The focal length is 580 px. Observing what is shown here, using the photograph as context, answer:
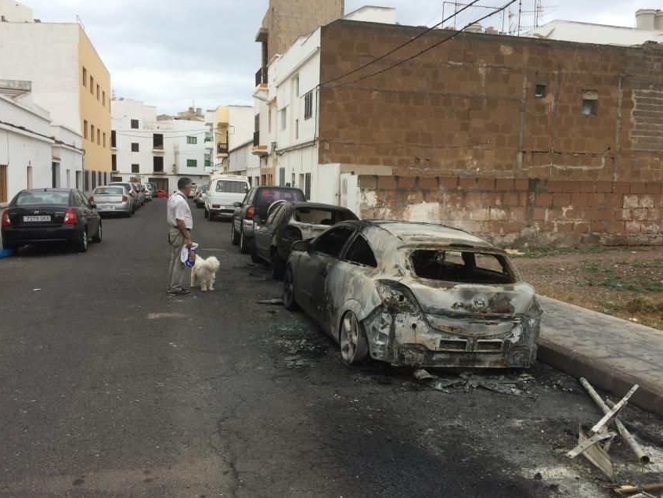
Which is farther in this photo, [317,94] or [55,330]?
[317,94]

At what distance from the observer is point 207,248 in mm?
14883

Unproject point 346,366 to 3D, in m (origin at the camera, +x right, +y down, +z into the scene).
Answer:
(0.14, 1.12, 5.59)

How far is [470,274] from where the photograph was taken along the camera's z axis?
6.30 m

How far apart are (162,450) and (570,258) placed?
456 inches

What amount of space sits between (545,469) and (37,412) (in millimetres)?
3580

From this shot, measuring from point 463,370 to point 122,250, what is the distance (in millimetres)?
10763

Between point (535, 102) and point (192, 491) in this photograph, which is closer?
point (192, 491)

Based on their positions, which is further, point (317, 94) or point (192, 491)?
point (317, 94)

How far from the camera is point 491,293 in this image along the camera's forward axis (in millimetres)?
5214

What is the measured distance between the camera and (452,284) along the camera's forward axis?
5225 mm

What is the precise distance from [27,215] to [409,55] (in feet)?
42.7

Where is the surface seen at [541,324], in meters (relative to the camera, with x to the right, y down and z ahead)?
(2.55, 0.92, 7.04)

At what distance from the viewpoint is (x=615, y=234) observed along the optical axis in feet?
50.1

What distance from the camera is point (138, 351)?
5856mm

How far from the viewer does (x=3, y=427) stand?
402 cm

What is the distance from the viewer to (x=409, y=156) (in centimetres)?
2000

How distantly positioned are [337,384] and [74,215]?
9.94 m

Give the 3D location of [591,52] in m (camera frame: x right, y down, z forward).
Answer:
(9.28, -7.03, 20.56)

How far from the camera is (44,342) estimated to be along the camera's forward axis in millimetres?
6127

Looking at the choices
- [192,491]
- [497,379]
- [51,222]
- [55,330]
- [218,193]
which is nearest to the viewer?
[192,491]

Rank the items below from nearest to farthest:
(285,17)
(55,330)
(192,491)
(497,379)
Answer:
(192,491) < (497,379) < (55,330) < (285,17)

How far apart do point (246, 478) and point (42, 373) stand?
272 centimetres
